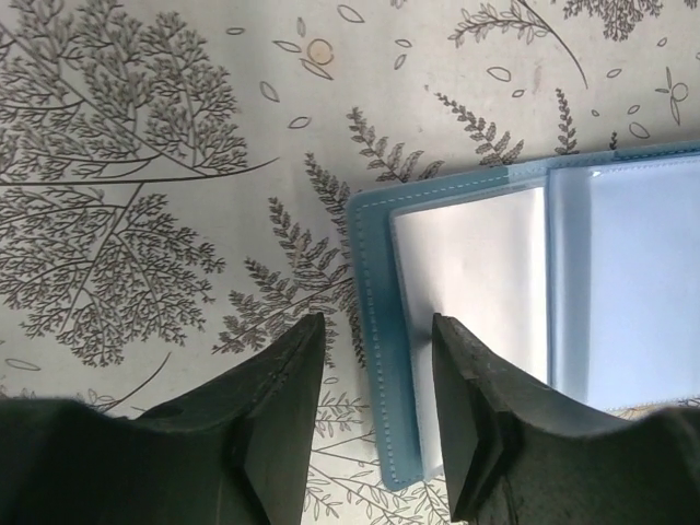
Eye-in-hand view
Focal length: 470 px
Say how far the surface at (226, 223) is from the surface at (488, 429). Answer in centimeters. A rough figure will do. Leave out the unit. 11
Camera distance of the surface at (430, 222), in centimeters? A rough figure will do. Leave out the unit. 15
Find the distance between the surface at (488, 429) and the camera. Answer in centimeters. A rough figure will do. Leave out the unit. 7
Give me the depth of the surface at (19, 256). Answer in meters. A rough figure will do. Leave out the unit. 0.14
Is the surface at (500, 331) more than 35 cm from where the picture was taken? No.
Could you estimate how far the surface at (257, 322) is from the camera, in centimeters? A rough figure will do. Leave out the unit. 16
